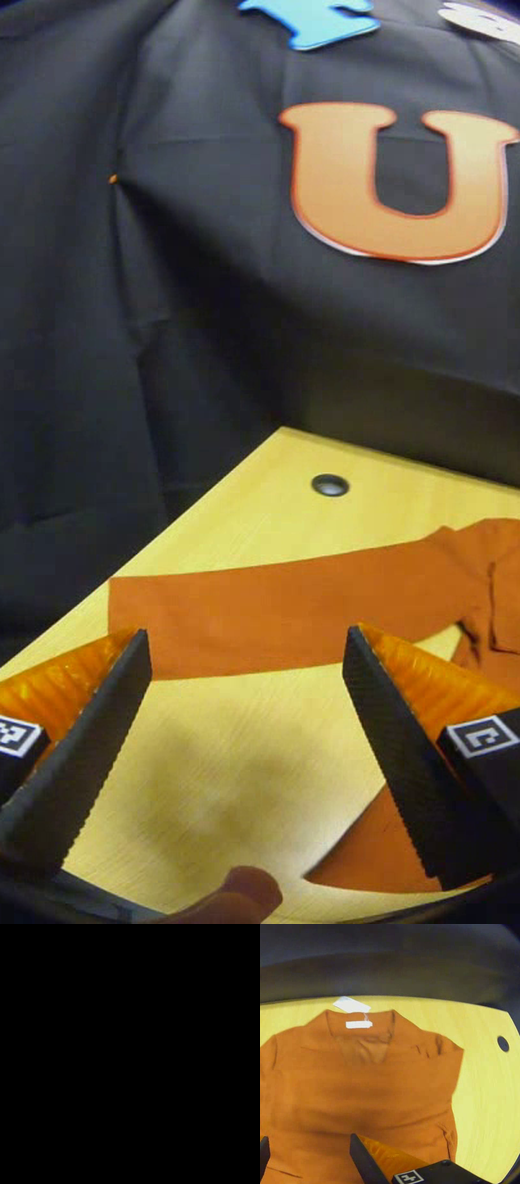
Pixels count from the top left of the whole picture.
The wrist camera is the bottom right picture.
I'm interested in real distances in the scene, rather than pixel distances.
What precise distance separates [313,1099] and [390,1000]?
341mm

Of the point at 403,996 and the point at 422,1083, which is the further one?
the point at 403,996

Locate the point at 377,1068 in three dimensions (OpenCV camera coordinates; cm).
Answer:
(-2.3, 3.1, 33.0)

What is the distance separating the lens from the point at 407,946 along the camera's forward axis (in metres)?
0.26

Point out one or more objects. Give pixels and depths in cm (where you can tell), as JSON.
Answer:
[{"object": "white tag", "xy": [359, 1024], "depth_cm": 38.1}, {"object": "shirt", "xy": [352, 1100], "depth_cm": 29.0}, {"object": "table", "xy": [497, 1100]}]

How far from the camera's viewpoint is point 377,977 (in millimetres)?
357

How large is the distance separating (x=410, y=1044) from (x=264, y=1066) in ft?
1.04

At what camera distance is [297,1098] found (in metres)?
0.27

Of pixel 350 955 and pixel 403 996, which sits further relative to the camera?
pixel 403 996

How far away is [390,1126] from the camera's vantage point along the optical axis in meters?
0.28

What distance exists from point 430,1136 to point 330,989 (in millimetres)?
428

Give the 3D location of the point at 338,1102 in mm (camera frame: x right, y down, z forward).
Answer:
(-85, 97, 283)

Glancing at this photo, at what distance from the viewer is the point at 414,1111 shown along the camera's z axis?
29.8 centimetres

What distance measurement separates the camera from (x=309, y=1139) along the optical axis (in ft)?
0.80

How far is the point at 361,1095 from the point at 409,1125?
0.11m

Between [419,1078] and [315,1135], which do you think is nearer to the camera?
[315,1135]

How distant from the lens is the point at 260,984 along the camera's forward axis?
0.28 metres

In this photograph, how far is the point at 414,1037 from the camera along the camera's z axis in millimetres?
374
